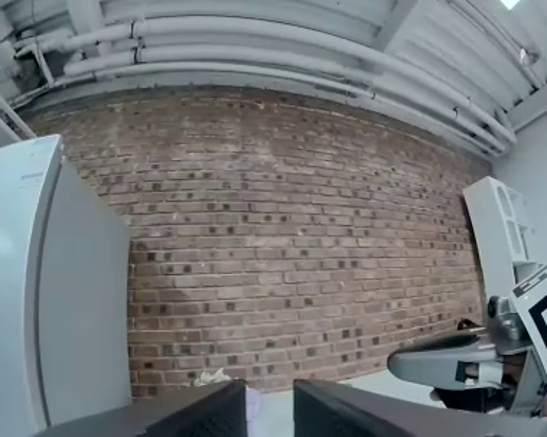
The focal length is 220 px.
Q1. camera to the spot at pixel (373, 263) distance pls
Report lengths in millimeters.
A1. Approximately 1124 millimeters

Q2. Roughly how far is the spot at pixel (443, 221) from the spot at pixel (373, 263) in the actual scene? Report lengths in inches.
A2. Approximately 32.1 inches

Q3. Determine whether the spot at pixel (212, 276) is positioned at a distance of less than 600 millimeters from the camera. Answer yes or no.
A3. No

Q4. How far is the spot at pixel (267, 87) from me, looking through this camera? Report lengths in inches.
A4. Approximately 59.3 inches

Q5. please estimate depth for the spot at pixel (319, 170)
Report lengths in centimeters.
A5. Approximately 128.9 centimeters

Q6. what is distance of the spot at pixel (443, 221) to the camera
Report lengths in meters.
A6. Approximately 1.408 meters

